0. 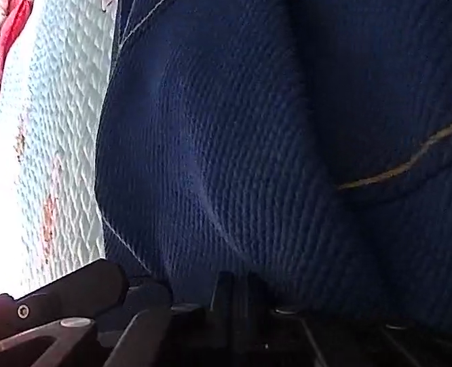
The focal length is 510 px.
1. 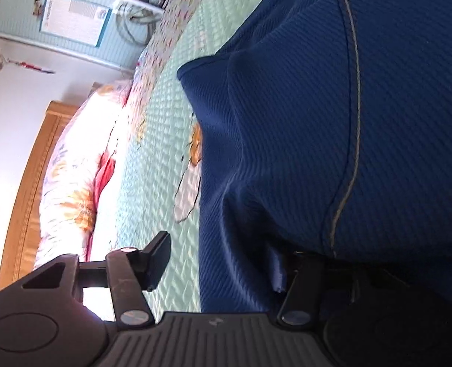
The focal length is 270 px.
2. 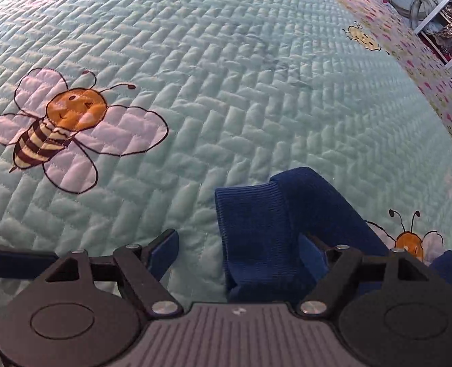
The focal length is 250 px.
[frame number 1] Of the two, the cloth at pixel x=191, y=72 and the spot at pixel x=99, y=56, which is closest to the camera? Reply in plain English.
Between the cloth at pixel x=191, y=72 and the spot at pixel x=99, y=56, the one more in the foreground is the cloth at pixel x=191, y=72.
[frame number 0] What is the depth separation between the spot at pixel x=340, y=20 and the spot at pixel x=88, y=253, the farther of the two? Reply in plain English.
The extra depth of the spot at pixel x=88, y=253 over the spot at pixel x=340, y=20 is 20.9 centimeters.
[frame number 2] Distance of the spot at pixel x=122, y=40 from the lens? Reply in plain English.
Seen from the camera, the spot at pixel x=122, y=40 lies at a depth of 20.2 centimeters.
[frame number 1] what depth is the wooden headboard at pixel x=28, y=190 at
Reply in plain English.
The wooden headboard at pixel x=28, y=190 lies at roughly 125.0 centimeters from the camera.
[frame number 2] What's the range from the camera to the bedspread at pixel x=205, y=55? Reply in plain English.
Along the camera's viewing axis, the bedspread at pixel x=205, y=55 is 22.3 centimeters out.
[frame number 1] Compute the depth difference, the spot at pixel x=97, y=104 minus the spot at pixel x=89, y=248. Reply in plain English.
Seen from the camera, the spot at pixel x=97, y=104 lies further off than the spot at pixel x=89, y=248 by about 32.9 centimeters.
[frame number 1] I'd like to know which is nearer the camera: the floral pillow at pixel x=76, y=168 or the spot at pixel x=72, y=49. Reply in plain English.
Between the floral pillow at pixel x=76, y=168 and the spot at pixel x=72, y=49, the one closer to the camera is the floral pillow at pixel x=76, y=168.
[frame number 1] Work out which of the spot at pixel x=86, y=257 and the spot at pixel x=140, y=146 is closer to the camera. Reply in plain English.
For the spot at pixel x=86, y=257 versus the spot at pixel x=140, y=146, closer to the camera is the spot at pixel x=140, y=146.
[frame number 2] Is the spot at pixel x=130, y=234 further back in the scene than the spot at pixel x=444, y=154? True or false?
false
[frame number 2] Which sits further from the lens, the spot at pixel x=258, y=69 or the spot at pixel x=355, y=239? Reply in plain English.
For the spot at pixel x=355, y=239 versus the spot at pixel x=258, y=69, the deeper object is the spot at pixel x=258, y=69.
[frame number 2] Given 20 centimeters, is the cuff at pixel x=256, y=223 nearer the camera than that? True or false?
true
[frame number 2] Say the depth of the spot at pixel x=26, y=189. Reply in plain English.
From where the picture was taken, the spot at pixel x=26, y=189 is about 12.7 centimeters away.
